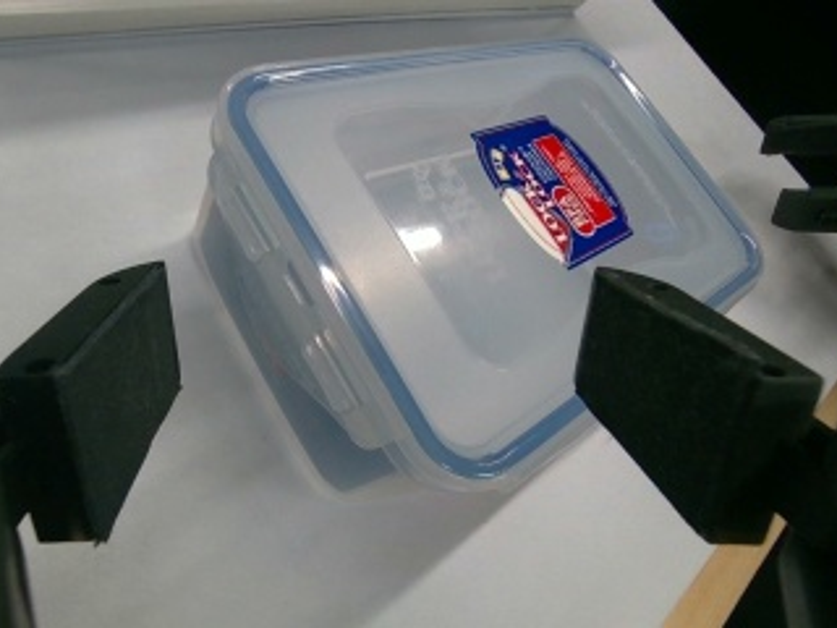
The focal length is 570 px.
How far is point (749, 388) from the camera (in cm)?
7.0
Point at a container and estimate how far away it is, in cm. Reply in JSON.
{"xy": [438, 176], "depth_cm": 16.3}
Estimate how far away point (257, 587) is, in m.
0.161
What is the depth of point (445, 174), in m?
0.164
